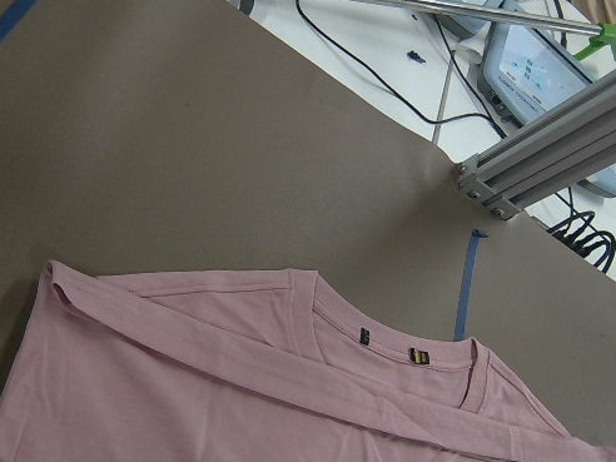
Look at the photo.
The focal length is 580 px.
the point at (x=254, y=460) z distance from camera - 35 centimetres.
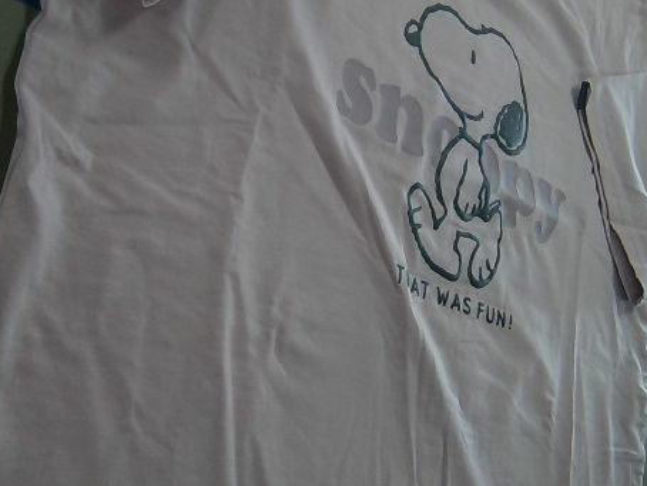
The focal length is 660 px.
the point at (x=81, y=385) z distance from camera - 24 centimetres.
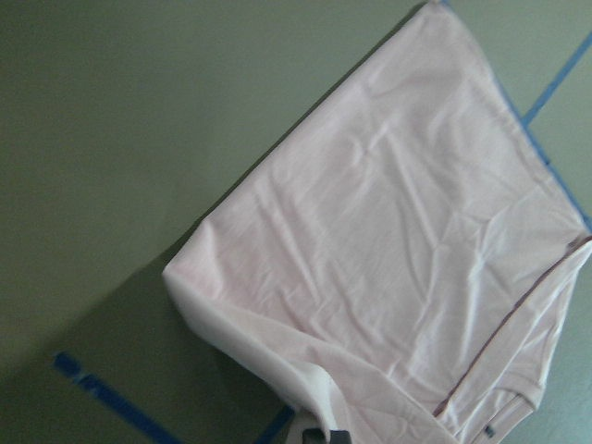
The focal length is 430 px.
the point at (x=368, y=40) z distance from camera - 36 centimetres.
